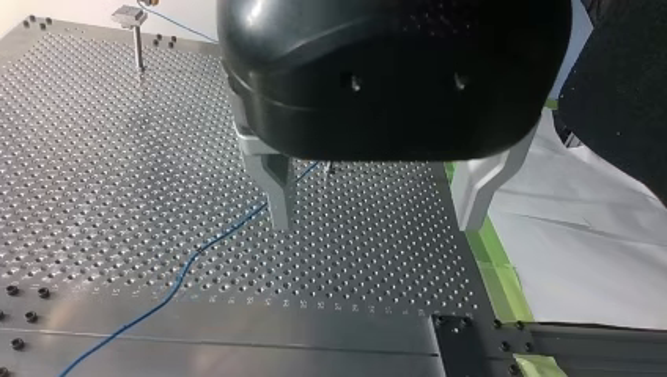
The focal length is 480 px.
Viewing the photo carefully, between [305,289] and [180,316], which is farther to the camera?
[305,289]

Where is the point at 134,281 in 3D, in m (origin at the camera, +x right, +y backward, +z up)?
(-0.223, -0.523, -0.086)

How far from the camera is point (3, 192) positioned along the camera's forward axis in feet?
1.924

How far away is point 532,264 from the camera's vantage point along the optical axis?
665 millimetres

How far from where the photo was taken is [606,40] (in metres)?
0.925

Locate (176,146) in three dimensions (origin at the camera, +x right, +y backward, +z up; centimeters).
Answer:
(-24.3, -71.8, 8.5)

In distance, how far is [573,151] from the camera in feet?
3.220

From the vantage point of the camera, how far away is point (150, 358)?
459mm

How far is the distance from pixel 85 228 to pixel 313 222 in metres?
0.277

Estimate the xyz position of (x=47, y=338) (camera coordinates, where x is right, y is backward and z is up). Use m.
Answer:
(-0.277, -0.456, -0.129)

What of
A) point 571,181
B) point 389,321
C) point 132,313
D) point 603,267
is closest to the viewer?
point 132,313

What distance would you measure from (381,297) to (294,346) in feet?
0.409

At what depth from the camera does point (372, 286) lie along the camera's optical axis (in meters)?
0.578

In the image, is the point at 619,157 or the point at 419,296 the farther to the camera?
the point at 619,157

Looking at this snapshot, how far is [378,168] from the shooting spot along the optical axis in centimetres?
77.0

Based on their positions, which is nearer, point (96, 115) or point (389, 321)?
point (389, 321)

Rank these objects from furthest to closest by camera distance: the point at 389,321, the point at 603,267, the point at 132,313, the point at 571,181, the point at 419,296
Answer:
the point at 571,181, the point at 603,267, the point at 419,296, the point at 389,321, the point at 132,313

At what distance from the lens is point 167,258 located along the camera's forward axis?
555 mm

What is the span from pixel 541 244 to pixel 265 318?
0.427m

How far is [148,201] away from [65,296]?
163 millimetres

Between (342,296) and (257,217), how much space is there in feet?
0.534

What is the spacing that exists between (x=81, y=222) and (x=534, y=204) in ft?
2.167

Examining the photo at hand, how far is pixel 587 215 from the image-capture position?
0.786 metres
